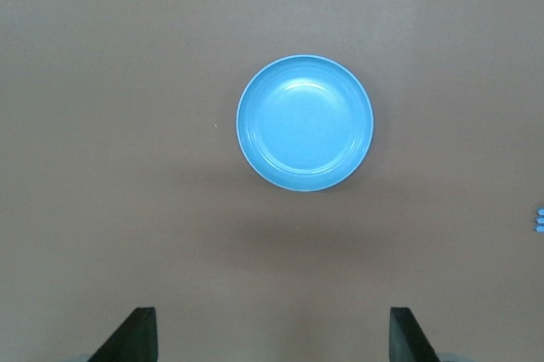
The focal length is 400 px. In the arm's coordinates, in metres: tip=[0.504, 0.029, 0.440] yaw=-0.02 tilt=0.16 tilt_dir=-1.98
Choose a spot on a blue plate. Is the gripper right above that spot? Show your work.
Blue plate: at (305, 122)
Going straight down, the gripper lands at: (310, 138)
Error right in the image ≈ -0.006 m
Error up in the image ≈ 0.023 m
Image right, in the arm's axes = (cos(yaw), sin(yaw)) = (cos(-0.02), sin(-0.02)) = (1.000, -0.020)
Image up, in the arm's axes = (-sin(yaw), cos(yaw)) = (0.020, 1.000)
Move = error right × image right + error up × image up = -0.006 × (1.000, -0.020) + 0.023 × (0.020, 1.000) = (-0.006, 0.023) m
Goal = tip + move = (0.504, 0.029) + (-0.006, 0.023) = (0.498, 0.052) m
Length of the move = √((-0.006)² + 0.023²) = 0.024 m
Lined up (within 0.02 m)? 0.024 ≥ 0.02, so no
